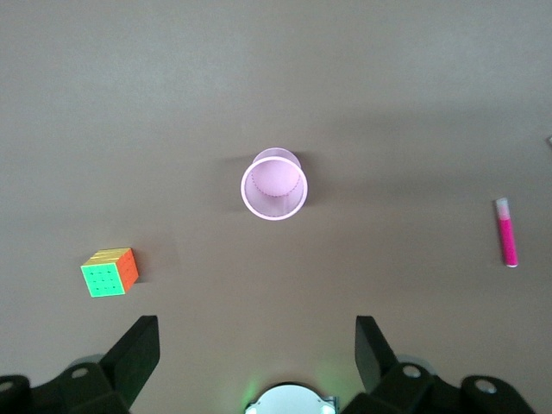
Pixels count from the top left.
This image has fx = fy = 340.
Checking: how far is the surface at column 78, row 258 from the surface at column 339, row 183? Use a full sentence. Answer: Taking depth into account, the surface at column 78, row 258 and the surface at column 339, row 183 are 48.5 cm apart.
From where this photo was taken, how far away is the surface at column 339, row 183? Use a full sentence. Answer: In this image, the depth of the surface at column 339, row 183 is roughly 55.0 cm.
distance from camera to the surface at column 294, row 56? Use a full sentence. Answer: The depth of the surface at column 294, row 56 is 48.9 cm.
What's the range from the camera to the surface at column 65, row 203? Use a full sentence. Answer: In camera coordinates, the surface at column 65, row 203 has a depth of 57.0 cm.
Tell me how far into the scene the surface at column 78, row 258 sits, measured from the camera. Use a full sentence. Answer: The scene depth at the surface at column 78, row 258 is 60.4 cm.
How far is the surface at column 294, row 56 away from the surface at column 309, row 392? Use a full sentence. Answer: Measured in 3D, the distance from the surface at column 294, row 56 to the surface at column 309, row 392 is 63.4 cm.
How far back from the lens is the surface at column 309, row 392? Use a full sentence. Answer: The camera is separated from the surface at column 309, row 392 by 68.7 cm.
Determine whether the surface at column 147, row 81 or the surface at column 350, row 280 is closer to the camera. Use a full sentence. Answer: When the surface at column 147, row 81 and the surface at column 350, row 280 are compared by distance to the camera, the closer is the surface at column 147, row 81.
